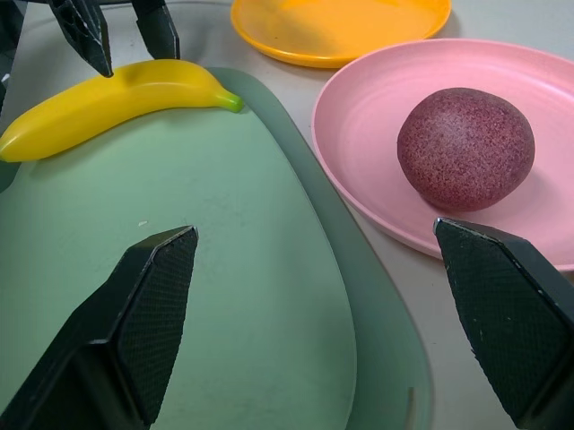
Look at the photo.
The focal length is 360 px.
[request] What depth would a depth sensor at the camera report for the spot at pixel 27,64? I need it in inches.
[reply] 13.4 inches
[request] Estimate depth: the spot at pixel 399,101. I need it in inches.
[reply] 9.9 inches
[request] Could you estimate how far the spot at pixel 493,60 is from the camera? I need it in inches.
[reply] 10.1 inches
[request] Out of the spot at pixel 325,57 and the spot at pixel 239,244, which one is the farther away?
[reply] the spot at pixel 325,57
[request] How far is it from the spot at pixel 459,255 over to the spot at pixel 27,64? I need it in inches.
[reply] 16.4 inches
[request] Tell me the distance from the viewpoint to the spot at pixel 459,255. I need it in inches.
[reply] 3.5 inches
